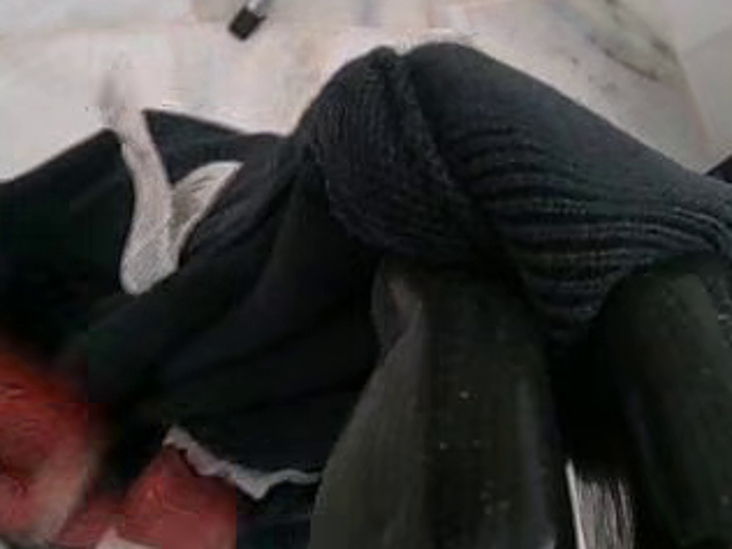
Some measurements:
1. At what distance from the camera does the spot at pixel (515, 28) appear? Answer in a sentence.
It's roughly 113.7cm from the lens.
2. Report the depth value at the spot at pixel (260, 320). Tell me briefly.
Close to 13.3cm.
3. I'd like the distance from the camera to the spot at pixel (554, 374). Answer in a sentence.
The spot at pixel (554, 374) sits about 7.4cm away.
4. Check whether the spot at pixel (367, 3) lies at a greater depth than the spot at pixel (568, 179). (yes/no)
Yes.
5. Estimate the camera's range to the spot at pixel (158, 295). Tell me briefly.
14.9cm or so.
6. Camera-to-spot at pixel (628, 59) range? Tell me briefly.
Roughly 119.3cm.
